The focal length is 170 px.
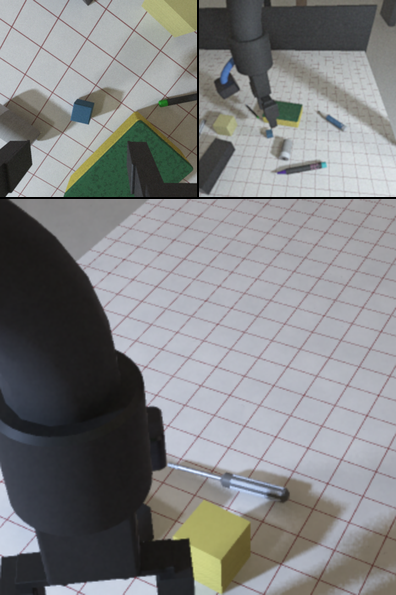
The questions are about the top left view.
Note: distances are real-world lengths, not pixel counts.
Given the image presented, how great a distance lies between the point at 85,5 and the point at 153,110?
121 mm

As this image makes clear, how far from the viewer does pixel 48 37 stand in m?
0.171

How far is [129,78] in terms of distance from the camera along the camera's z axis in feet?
0.571

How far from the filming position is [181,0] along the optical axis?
0.383 feet

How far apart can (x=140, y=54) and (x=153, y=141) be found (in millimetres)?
83

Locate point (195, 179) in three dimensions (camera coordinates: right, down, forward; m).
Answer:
(0.112, 0.094, 0.195)

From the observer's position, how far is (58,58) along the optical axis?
17.5 cm

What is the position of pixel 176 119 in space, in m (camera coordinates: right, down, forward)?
(0.082, 0.022, 0.180)

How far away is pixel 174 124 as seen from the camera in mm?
181

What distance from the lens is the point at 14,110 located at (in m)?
0.192

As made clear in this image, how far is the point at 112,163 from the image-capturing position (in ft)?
0.527

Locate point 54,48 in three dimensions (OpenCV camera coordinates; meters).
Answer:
(-0.042, -0.049, 0.173)

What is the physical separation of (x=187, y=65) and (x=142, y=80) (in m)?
0.046

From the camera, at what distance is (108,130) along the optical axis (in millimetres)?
189

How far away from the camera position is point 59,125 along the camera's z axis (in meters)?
0.192

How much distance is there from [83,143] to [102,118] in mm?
36
